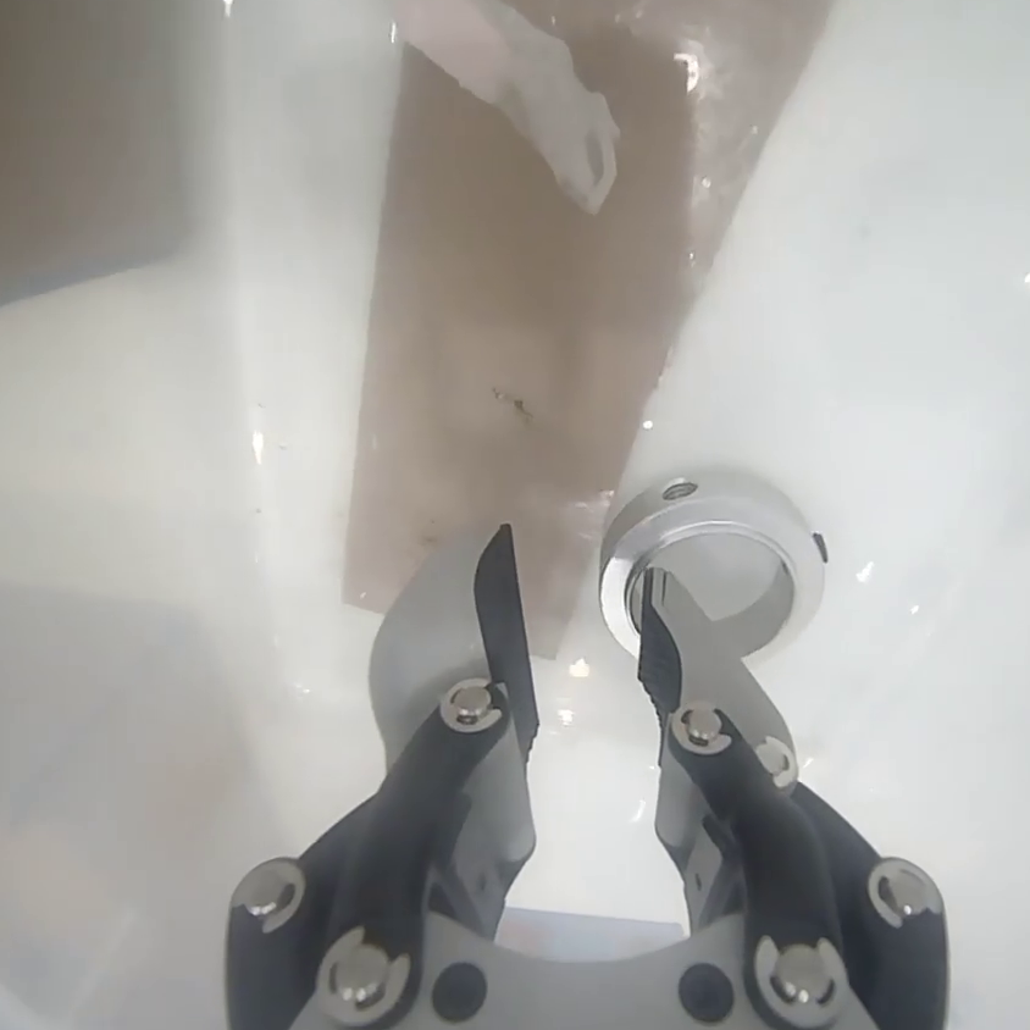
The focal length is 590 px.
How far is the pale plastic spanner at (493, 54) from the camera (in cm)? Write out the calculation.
Real span ≈ 1.4 cm
Edges: (463, 87), (527, 20)
Span in pixels = sqrt((527 - 463)^2 + (87 - 20)^2) = 93 px
Distance = focal length * real span / span in pixels = 590 * 1.4 / 93 = 8.9 cm
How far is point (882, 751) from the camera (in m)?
0.172
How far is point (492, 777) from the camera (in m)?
0.088
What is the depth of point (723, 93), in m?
0.089
